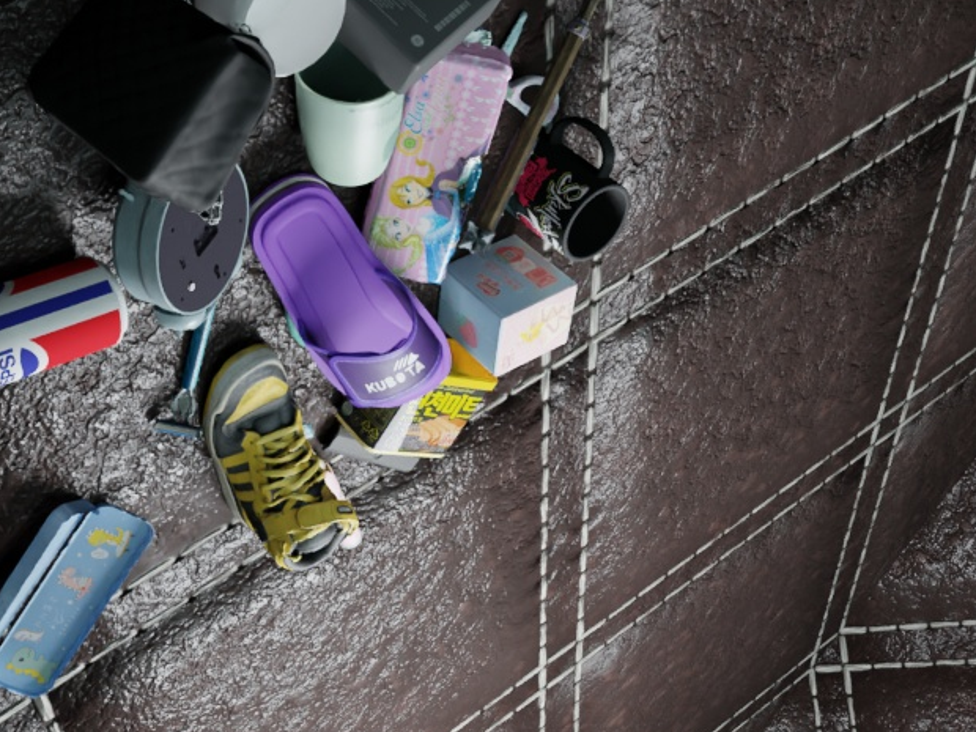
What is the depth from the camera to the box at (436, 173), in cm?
122.4
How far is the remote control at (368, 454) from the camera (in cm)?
146.7
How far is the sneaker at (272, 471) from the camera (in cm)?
130.5
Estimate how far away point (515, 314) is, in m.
1.355
